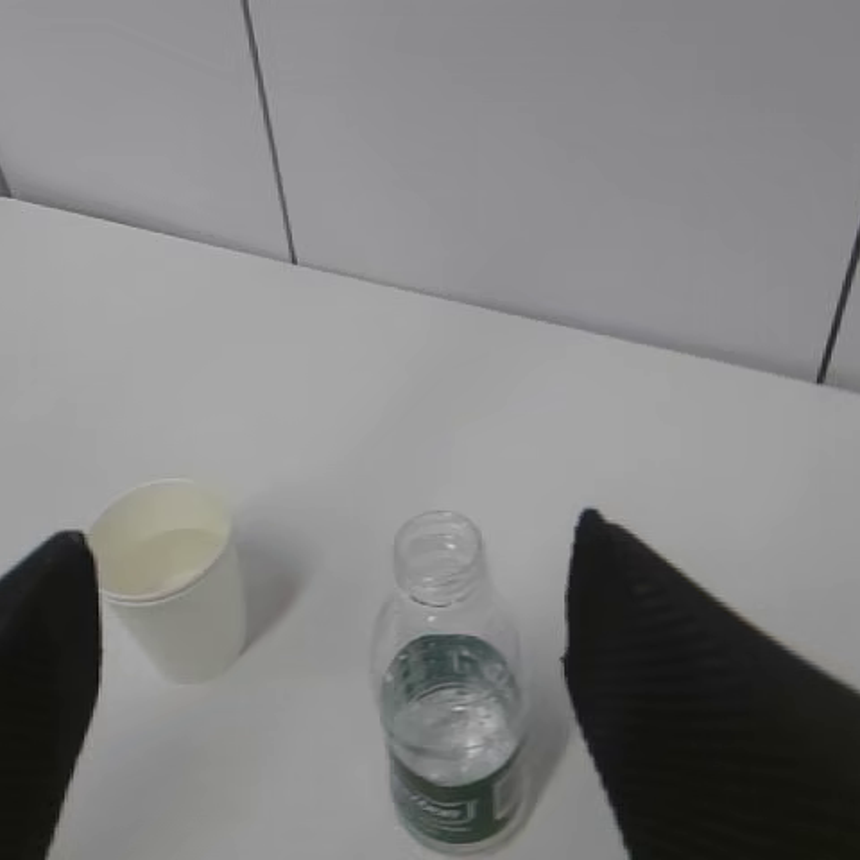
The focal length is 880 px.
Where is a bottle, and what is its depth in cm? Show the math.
Position in the image: (448, 708)
Edge pixels: (379, 692), (521, 671)
Apparent span = √((521 - 379)² + (692 - 671)²) = 144 px
True span ≈ 5.4 cm
Distance from the camera = focal length · true span / apparent span = 880 · 5.4 / 144 = 33.0 cm
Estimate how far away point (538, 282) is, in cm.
64.1
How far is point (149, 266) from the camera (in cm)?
80.8
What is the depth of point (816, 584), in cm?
45.2
